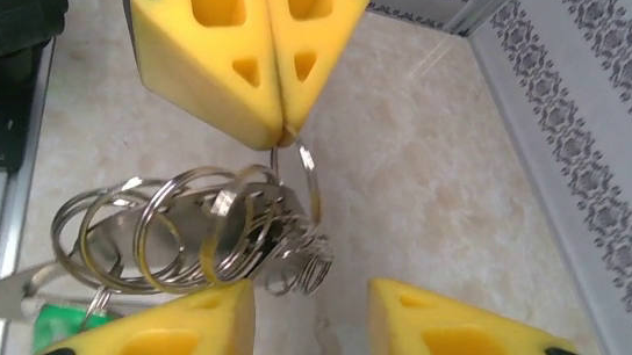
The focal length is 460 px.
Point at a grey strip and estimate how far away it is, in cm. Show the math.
Pixel: (609, 221)
Edge pixels: (576, 207), (619, 187)
Apparent span = √((619 − 576)² + (207 − 187)²) = 47 px
Real span ≈ 6.9 cm
Distance from the camera = focal length × real span ÷ apparent span = 460 × 6.9 ÷ 47 = 67.5 cm
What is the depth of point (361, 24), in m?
0.768
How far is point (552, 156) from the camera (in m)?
0.768
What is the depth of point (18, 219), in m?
0.386
